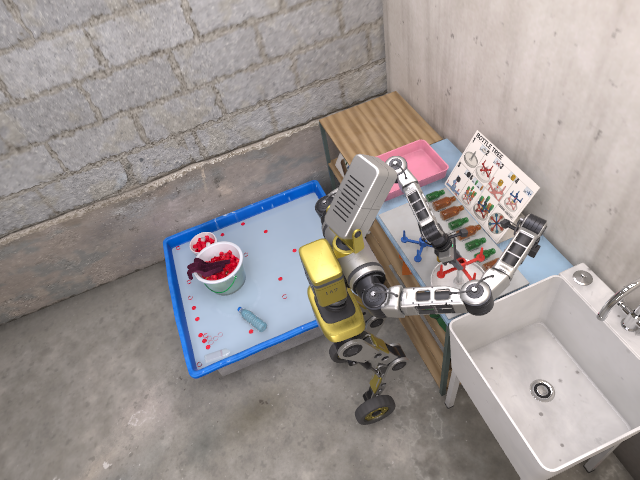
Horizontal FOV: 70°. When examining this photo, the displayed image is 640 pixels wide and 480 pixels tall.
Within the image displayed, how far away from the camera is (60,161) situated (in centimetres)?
249.7

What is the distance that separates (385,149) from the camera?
97.30 inches

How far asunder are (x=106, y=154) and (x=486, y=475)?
8.442 ft

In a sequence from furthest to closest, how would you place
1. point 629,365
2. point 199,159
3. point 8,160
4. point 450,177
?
1. point 199,159
2. point 8,160
3. point 450,177
4. point 629,365

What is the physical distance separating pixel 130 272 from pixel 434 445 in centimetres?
230.1

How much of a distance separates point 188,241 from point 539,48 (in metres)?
2.395

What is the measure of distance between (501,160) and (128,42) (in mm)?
1832

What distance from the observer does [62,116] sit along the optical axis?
233.2cm

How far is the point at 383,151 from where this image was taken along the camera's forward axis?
97.00 inches

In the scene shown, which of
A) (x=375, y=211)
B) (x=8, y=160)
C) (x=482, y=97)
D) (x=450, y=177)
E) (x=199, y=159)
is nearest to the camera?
(x=375, y=211)

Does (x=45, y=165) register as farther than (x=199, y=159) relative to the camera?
No

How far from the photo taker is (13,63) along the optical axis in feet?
6.866

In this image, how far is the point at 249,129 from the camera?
9.136 ft

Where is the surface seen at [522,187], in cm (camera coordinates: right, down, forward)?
(81.2, -21.1, 181.7)

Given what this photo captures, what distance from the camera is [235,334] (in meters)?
2.614

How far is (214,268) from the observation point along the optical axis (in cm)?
271.3

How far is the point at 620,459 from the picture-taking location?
6.693 ft

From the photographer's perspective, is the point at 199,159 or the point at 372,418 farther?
the point at 199,159

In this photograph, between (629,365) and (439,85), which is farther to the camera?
(439,85)

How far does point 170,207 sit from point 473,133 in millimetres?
1902

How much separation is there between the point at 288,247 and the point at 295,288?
12.97 inches

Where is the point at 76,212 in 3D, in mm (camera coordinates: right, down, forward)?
(-1468, -166, 2730)

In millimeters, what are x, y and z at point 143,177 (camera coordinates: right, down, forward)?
(-1071, -379, 2748)
